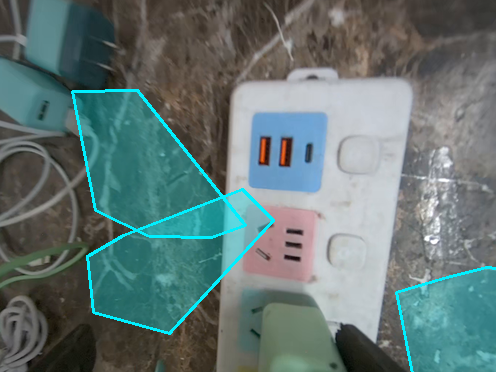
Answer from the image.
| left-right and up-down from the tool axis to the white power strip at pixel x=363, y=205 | 7 centimeters to the right, 3 centimeters up |
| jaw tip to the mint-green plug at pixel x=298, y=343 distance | 3 centimeters |
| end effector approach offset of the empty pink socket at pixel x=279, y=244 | 4 centimeters |
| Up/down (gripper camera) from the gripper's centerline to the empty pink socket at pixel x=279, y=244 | Up |
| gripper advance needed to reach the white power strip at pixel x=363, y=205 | 4 centimeters |
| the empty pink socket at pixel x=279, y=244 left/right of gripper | Right |
